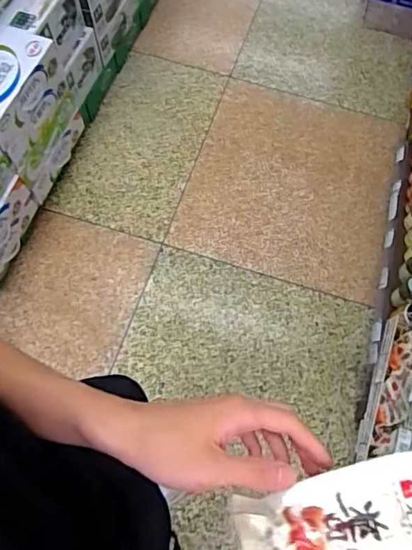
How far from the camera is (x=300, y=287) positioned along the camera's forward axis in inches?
66.63

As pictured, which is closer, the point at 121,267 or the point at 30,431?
the point at 30,431

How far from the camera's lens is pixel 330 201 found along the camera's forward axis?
1.77m

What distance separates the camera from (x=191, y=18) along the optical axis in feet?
6.64

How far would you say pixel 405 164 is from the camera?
168.4 centimetres

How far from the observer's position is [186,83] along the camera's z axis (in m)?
1.91

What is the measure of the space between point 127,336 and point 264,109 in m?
1.01

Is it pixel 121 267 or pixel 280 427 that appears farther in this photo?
pixel 121 267

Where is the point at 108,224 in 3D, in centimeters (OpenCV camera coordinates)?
(-33.5, -19.5, 175.1)

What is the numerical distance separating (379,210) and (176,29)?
46.18 inches

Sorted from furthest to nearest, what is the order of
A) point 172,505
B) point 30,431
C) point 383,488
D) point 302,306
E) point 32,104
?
1. point 302,306
2. point 172,505
3. point 32,104
4. point 30,431
5. point 383,488

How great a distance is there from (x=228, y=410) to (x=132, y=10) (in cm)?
183.8

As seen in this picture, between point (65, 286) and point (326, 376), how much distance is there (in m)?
0.88

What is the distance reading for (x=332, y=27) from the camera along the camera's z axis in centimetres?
200.6

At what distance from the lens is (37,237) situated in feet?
5.63

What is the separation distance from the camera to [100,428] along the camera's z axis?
411mm

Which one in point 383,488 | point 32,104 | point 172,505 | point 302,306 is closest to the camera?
point 383,488

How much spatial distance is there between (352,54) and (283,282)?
1090mm

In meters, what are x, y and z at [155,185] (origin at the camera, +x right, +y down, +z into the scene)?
(-0.181, -0.342, 1.792)

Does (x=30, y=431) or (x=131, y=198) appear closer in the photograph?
(x=30, y=431)

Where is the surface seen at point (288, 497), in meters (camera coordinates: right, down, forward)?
(0.065, 0.161, 0.411)

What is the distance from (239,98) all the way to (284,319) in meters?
0.91

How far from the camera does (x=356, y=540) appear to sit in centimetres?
39.8
